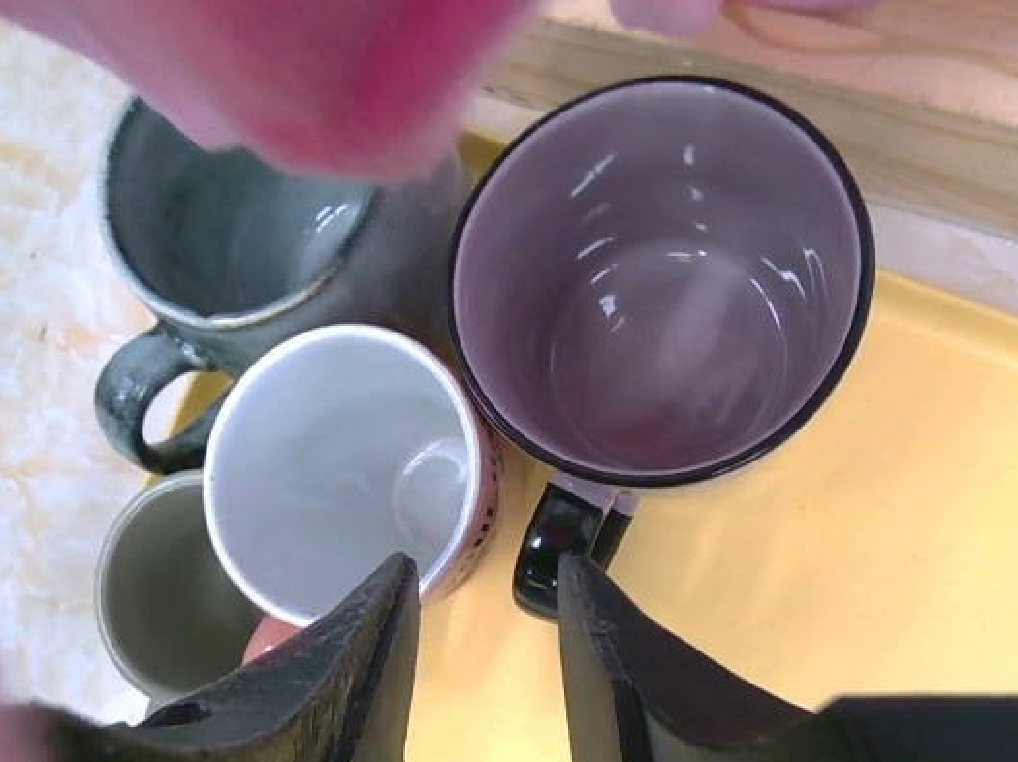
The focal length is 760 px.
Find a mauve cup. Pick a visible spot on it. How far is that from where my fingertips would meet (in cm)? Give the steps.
Where the fingertips would meet: pixel (490, 575), depth ≈ 14.9 cm
Mauve cup: pixel (662, 262), depth ≈ 23.7 cm
Ahead = object depth − fingertip depth = 23.7 − 14.9 = 8.8 cm
Right of the fingertips ≈ 5.1 cm
Down from the fingertips ≈ -8.5 cm
Total distance = √(ahead² + right² + down²) = √(8.8² + 5.1² + (-8.5)²) = 13.3 cm
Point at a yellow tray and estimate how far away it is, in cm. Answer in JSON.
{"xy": [933, 541], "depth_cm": 21.8}
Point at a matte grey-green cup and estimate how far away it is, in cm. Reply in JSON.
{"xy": [245, 253], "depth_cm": 24.8}
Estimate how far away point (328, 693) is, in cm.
8.4
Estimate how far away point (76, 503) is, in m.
0.293
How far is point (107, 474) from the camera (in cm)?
29.1
